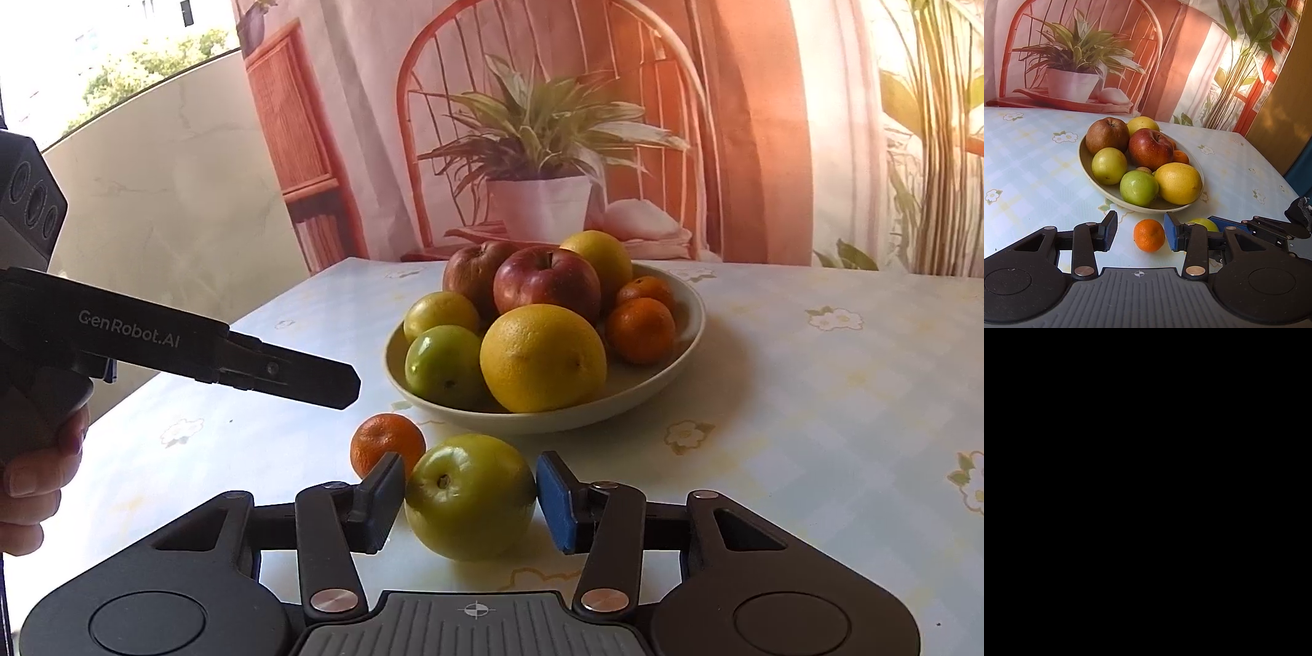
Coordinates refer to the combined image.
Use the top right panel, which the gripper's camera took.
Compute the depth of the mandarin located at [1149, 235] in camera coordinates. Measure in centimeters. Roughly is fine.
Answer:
18 centimeters.
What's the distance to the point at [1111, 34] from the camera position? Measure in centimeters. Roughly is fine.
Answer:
37 centimeters.
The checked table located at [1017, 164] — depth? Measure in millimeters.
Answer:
218 millimeters.
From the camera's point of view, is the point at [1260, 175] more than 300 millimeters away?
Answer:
Yes.
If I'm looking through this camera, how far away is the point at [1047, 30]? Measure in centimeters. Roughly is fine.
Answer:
31 centimeters.
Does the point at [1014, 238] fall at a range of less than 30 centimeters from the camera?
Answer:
Yes.
